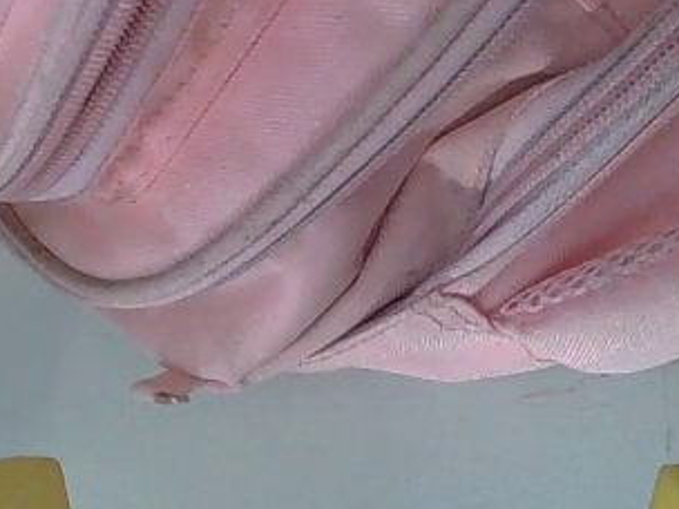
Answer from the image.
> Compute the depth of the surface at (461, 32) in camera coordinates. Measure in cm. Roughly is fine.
15 centimeters
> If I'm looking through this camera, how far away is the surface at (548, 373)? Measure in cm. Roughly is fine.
22 centimeters
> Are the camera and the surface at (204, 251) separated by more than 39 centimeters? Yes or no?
no
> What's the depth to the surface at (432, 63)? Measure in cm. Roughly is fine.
15 centimeters
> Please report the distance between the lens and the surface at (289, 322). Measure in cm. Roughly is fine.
20 centimeters
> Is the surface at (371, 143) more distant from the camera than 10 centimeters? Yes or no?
yes
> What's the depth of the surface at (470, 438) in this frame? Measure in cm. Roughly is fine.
24 centimeters
